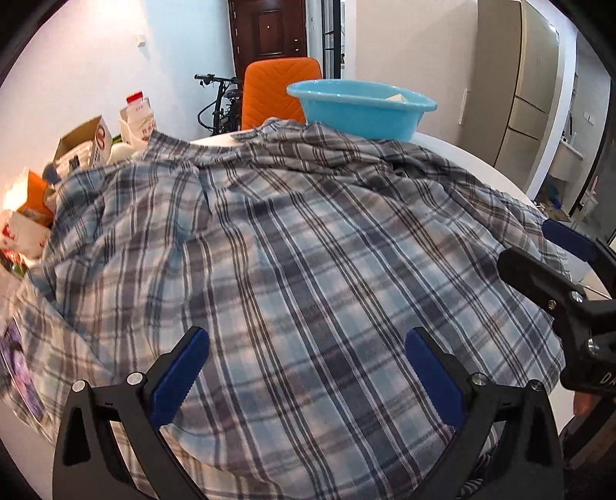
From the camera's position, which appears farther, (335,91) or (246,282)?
(335,91)

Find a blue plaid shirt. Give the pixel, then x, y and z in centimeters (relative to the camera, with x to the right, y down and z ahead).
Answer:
(300, 246), at (-0.7, -1.4, 25.4)

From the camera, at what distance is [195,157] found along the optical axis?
404mm

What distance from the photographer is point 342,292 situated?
21.6cm

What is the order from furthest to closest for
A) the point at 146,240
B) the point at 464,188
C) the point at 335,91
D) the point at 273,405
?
the point at 335,91 > the point at 464,188 > the point at 146,240 > the point at 273,405

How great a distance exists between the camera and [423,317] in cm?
19.4

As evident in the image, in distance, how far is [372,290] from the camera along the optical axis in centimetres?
21.6

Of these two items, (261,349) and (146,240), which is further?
(146,240)

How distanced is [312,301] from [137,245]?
217mm

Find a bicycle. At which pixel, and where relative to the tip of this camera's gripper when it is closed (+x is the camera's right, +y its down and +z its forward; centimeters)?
(220, 104), offset (-61.3, -112.3, 117.8)

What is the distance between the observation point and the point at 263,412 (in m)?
0.148

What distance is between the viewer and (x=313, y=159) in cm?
33.0

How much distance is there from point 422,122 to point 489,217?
1.661 m

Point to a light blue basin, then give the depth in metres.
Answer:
(362, 110), 0.309 metres

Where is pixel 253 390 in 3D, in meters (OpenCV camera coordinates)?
(-0.042, 0.101, 0.159)

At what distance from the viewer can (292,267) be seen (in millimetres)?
236

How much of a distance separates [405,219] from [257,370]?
0.749 feet

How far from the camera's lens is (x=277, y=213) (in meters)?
0.294

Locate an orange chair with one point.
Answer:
(283, 90)

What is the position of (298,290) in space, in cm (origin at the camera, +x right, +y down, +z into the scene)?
(-0.9, 2.9, 21.9)

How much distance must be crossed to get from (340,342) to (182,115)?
6.193 feet
